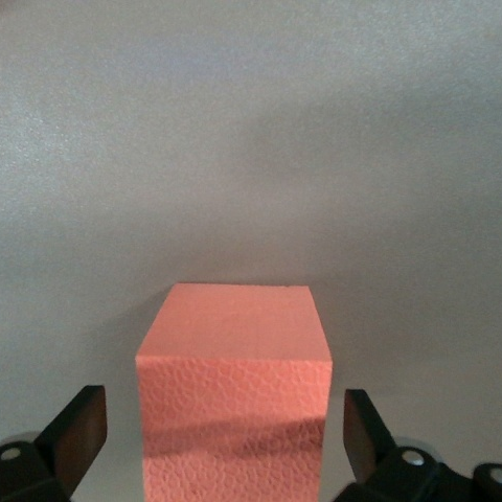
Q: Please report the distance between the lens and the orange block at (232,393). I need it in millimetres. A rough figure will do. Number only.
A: 124
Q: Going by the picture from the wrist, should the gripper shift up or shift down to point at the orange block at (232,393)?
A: up
